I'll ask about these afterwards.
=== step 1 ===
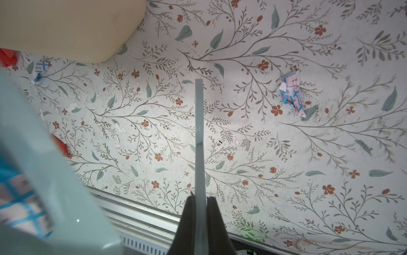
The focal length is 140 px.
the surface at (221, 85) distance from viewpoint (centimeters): 26.1
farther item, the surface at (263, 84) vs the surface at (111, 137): surface at (111, 137)
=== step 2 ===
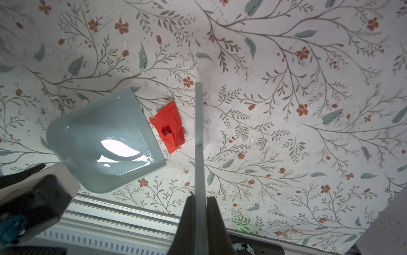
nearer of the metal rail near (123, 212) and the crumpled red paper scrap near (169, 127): crumpled red paper scrap
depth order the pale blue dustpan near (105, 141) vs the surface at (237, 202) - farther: surface at (237, 202)
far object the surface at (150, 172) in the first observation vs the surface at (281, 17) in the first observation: surface at (150, 172) in the first observation
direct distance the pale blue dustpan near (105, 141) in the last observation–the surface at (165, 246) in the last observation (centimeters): 24.5
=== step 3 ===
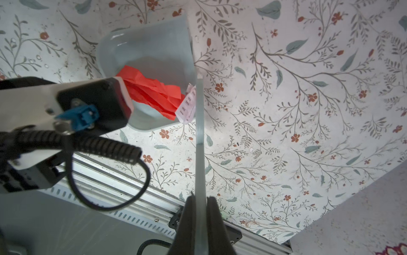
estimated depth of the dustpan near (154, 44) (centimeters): 19.9
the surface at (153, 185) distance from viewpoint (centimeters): 30.9
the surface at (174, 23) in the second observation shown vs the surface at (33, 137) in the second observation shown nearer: surface at (174, 23) in the second observation shown
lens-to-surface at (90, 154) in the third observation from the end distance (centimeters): 34.8
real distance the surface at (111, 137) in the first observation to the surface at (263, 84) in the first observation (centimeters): 33.9
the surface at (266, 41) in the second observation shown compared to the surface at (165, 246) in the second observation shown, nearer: surface at (266, 41) in the second observation shown
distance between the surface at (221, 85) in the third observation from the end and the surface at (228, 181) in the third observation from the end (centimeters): 17.7
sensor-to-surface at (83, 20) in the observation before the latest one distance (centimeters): 18.1
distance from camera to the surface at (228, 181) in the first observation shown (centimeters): 28.9
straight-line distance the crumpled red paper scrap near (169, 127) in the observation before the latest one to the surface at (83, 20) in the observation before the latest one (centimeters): 16.6
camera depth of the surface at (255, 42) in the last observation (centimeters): 20.6
